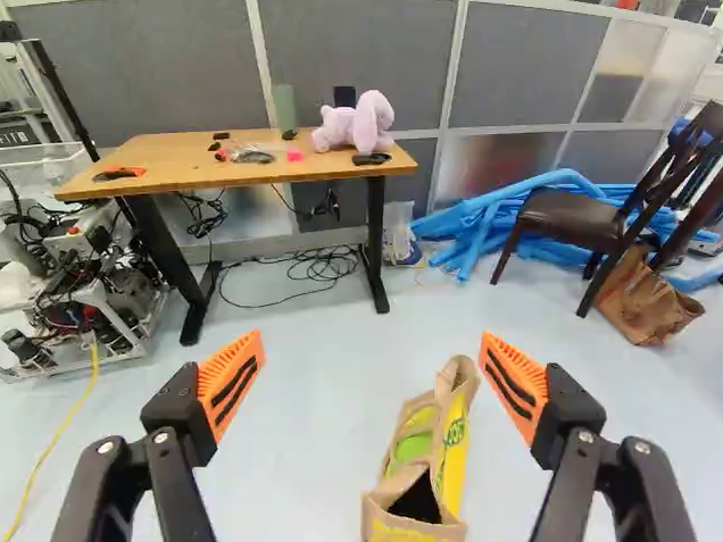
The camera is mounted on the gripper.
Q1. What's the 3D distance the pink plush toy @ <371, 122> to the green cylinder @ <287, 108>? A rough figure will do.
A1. Around 38cm

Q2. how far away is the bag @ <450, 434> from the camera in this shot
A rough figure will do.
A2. Around 69cm

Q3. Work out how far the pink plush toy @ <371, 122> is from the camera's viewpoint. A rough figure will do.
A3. Around 86cm

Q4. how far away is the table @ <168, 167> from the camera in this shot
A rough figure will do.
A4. Around 84cm

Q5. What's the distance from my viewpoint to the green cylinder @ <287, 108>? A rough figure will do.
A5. Around 104cm

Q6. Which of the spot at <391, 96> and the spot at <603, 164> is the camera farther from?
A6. The spot at <603, 164>

